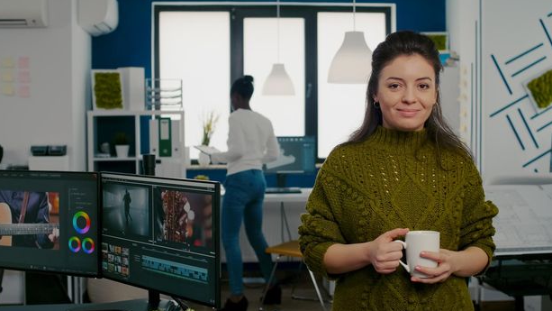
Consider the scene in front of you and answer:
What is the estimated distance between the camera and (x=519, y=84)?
459 cm

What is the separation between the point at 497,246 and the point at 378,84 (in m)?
1.72

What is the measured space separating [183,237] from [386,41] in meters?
0.71

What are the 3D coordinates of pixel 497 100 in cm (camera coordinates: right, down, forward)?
(145, -36, 459)

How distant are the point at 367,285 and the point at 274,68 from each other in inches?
159

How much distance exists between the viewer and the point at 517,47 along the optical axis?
4551mm

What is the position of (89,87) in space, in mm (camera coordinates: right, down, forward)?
(-1457, -528, 5483)

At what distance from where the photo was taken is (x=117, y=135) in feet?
18.1

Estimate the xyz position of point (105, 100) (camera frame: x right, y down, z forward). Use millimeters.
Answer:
(-1294, -417, 5331)

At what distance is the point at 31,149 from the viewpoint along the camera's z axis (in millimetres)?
4765

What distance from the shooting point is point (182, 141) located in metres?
5.18

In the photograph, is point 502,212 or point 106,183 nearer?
point 106,183

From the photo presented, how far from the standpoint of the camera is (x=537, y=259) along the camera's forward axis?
3.13m

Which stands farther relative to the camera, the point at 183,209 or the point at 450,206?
the point at 183,209

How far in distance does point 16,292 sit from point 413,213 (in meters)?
3.82

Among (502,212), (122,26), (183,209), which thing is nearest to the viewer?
(183,209)

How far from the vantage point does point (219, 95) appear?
6171mm

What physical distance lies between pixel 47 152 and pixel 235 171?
52.5 inches

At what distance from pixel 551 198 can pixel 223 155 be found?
2063 millimetres

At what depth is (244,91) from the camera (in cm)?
447

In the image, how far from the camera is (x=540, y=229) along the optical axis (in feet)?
10.1

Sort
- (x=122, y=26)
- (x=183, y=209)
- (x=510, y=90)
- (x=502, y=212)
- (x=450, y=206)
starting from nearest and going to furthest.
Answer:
(x=450, y=206), (x=183, y=209), (x=502, y=212), (x=510, y=90), (x=122, y=26)
